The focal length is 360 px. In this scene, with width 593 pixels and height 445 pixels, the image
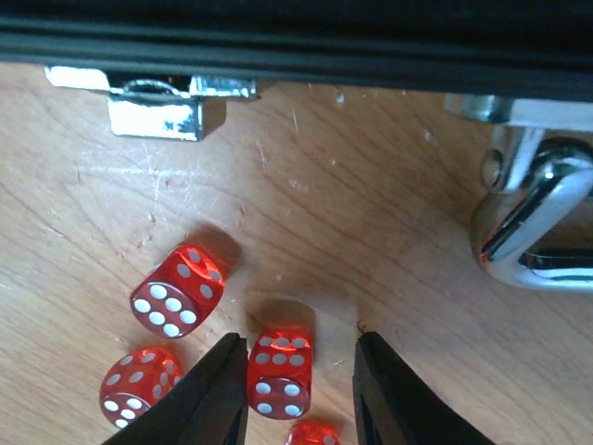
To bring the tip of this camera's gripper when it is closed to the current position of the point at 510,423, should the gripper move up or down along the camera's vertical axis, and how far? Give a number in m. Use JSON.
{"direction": "down", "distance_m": 0.025}

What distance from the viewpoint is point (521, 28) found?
0.038 m

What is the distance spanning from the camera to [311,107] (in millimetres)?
75

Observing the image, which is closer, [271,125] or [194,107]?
[194,107]

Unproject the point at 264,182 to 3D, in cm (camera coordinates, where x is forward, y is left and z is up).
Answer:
(8.2, 0.7, 0.9)

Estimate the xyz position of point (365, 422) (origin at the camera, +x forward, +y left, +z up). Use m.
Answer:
(0.082, -0.016, -0.046)

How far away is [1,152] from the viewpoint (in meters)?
0.085

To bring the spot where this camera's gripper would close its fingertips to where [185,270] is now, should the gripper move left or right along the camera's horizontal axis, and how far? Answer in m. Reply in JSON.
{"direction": "left", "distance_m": 0.026}

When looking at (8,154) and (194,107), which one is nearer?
(194,107)

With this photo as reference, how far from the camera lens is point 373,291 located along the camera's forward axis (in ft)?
0.301

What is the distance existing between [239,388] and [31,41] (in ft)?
0.243

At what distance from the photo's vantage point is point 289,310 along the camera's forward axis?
9.6cm

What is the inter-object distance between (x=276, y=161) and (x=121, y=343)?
0.073m

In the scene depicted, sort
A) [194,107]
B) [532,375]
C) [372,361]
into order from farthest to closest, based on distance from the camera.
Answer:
[532,375], [372,361], [194,107]

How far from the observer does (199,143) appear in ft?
0.263

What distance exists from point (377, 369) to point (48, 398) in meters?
0.114

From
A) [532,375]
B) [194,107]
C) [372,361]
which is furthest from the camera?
[532,375]

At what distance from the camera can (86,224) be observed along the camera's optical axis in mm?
91

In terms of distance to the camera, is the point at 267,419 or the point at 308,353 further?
the point at 267,419

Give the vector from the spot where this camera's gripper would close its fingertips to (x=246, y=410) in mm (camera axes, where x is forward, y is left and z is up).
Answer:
(-3, 14, -15)

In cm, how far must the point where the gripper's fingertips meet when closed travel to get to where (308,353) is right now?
0.2

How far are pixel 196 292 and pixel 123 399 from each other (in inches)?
1.57

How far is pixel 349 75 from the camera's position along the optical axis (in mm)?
42

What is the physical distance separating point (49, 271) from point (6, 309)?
0.074ft

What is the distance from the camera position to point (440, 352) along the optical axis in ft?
0.320

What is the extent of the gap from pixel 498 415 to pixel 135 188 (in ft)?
0.388

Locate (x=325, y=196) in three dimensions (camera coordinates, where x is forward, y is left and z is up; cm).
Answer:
(8.3, -0.6, 0.6)
